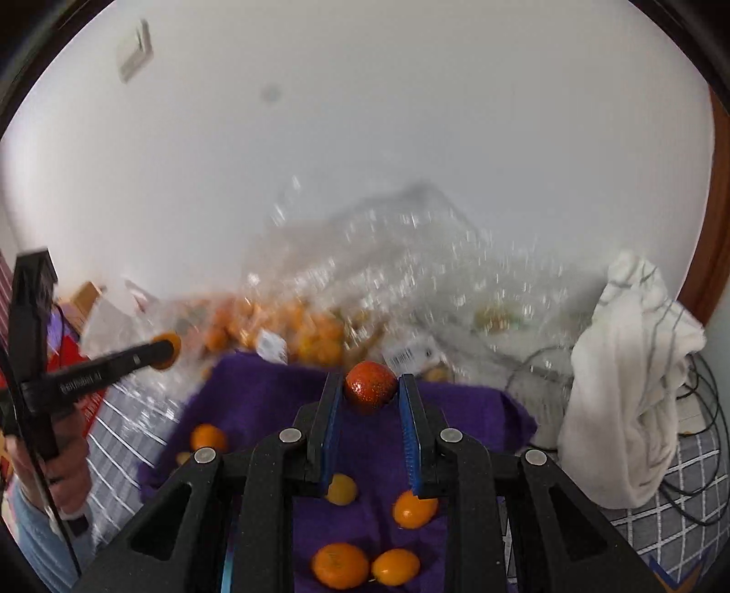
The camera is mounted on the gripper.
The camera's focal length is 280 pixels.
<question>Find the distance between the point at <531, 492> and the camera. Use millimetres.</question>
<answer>50 millimetres.</answer>
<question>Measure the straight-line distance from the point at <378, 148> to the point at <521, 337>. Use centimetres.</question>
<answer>25.3 centimetres.</answer>
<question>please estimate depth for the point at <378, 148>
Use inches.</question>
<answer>10.2 inches.</answer>
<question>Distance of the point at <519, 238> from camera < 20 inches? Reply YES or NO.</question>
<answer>YES.</answer>
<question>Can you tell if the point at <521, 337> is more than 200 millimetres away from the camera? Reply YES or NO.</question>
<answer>YES.</answer>
